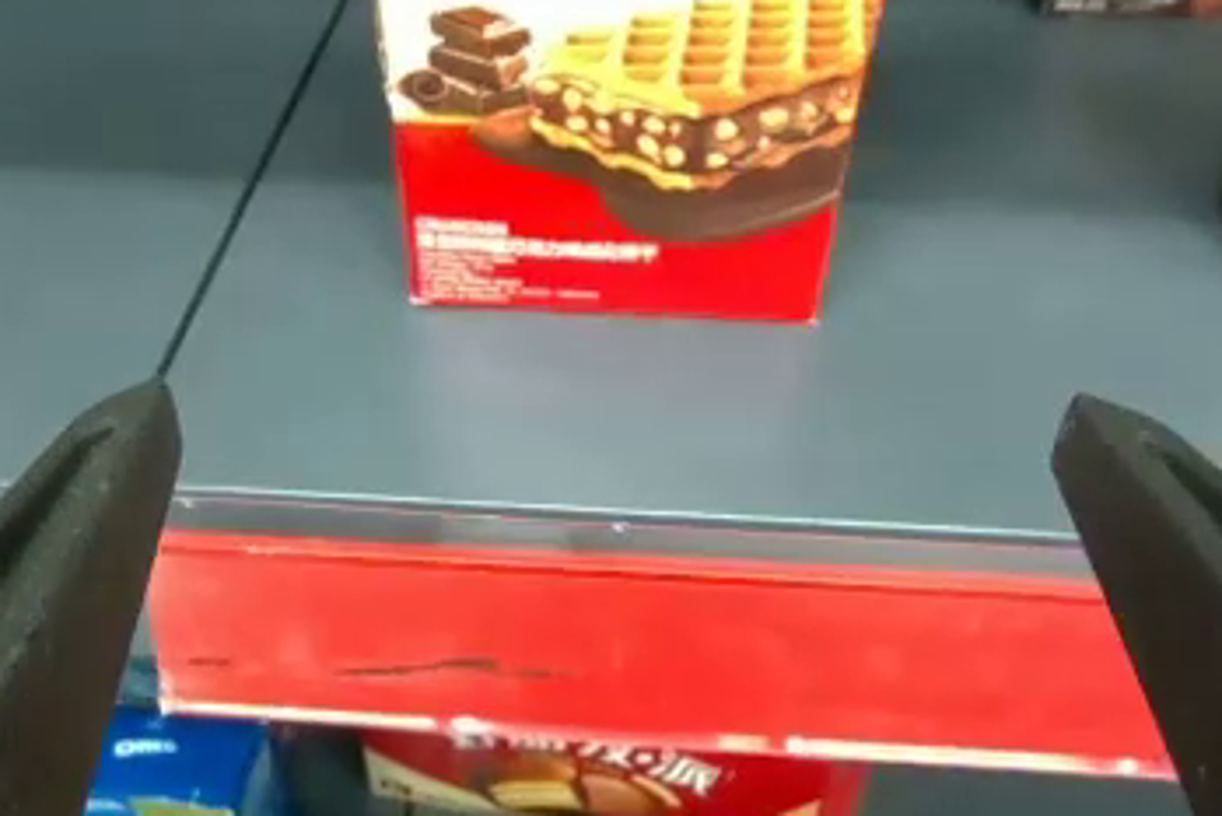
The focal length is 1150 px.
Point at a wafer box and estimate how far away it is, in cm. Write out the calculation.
Position in the image: (621, 75)
Opposite edges: (386, 77), (870, 77)
Span in the image = 870 - 386 = 484 px
Real span ≈ 9.6 cm
Distance from the camera = focal length · real span / span in the image = 1150 · 9.6 / 484 = 22.8 cm
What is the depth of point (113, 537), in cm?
10.2
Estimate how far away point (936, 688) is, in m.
0.224
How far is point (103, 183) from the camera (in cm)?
32.0
